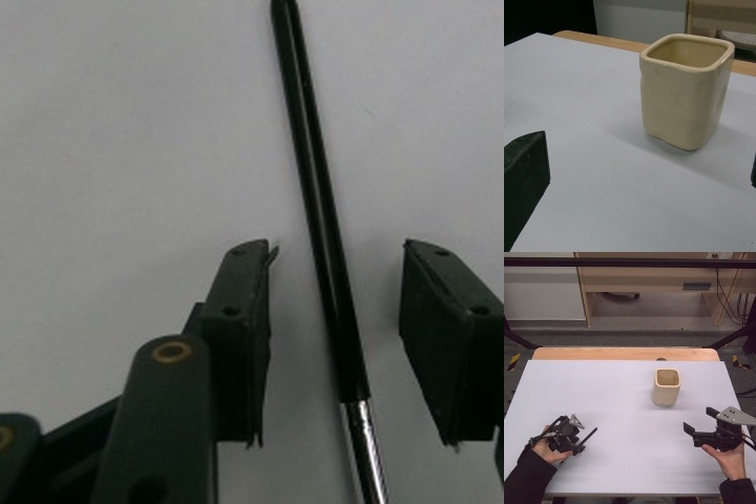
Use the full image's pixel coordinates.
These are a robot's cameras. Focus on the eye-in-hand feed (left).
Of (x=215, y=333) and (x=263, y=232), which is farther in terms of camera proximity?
(x=263, y=232)

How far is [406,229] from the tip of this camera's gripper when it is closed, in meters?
0.022

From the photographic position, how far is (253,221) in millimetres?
113

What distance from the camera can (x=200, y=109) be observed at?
0.117m

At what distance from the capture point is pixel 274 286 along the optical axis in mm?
112

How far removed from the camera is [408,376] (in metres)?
0.107

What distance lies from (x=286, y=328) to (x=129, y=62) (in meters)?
0.079

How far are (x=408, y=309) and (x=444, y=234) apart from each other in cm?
3.3

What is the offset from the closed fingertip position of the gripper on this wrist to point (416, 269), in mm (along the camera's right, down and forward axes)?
(11, -3, -30)

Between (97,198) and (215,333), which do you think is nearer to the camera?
(215,333)

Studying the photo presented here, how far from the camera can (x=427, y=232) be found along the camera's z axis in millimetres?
110

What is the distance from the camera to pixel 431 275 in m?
0.077

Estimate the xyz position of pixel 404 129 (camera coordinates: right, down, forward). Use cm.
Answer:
(3.9, -3.1, 11.2)

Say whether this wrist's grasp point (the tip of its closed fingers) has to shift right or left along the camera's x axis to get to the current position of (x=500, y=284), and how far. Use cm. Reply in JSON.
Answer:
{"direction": "right", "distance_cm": 4.2}

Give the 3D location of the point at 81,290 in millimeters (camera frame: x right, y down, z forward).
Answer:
(-42, 10, 115)

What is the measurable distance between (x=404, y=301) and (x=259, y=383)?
33mm

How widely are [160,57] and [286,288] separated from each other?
0.068 metres

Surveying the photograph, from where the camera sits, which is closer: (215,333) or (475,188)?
(215,333)

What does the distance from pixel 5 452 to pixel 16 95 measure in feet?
0.314

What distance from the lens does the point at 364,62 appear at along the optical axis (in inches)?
4.52

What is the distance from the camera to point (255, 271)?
8.5cm

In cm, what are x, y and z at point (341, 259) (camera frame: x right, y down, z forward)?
(2.2, 0.2, 11.0)

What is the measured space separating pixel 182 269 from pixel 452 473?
82 millimetres

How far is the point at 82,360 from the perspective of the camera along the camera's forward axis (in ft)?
0.373

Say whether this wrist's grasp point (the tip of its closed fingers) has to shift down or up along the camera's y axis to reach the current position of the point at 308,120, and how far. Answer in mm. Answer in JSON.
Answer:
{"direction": "up", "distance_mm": 39}
